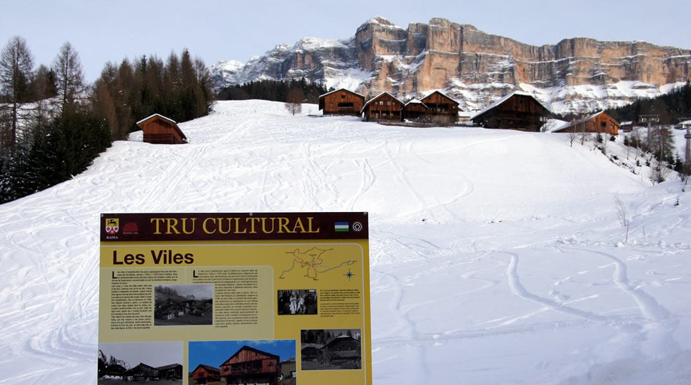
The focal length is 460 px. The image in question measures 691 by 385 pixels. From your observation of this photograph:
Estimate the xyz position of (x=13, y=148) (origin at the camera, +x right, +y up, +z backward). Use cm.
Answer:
(-2003, 266, -2773)

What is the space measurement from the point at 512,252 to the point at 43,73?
52958 mm

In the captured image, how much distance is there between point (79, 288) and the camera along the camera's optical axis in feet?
39.5

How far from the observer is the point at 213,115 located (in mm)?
58889

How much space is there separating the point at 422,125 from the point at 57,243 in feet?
130

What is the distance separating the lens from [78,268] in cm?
1346

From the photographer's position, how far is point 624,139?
132ft

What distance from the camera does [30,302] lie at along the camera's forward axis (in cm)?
1123

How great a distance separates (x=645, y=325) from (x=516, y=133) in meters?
37.0

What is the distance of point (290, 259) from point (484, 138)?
3450 cm

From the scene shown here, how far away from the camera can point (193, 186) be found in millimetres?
23623

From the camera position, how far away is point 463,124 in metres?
56.4

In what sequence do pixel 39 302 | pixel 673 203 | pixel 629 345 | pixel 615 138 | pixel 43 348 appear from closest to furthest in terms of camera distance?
pixel 629 345 < pixel 43 348 < pixel 39 302 < pixel 673 203 < pixel 615 138

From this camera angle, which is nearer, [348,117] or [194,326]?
[194,326]

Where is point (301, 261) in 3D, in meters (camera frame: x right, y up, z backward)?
(-0.42, -0.64, -4.31)

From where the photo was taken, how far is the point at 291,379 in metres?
4.15

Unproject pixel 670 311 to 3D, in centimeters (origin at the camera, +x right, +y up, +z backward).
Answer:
(478, -174, -677)

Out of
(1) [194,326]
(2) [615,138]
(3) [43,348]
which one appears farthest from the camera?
(2) [615,138]

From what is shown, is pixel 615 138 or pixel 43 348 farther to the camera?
pixel 615 138

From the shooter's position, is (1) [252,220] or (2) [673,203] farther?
(2) [673,203]

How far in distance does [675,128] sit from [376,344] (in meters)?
80.2

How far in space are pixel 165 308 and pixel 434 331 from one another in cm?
434

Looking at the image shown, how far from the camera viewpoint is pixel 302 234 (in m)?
4.36
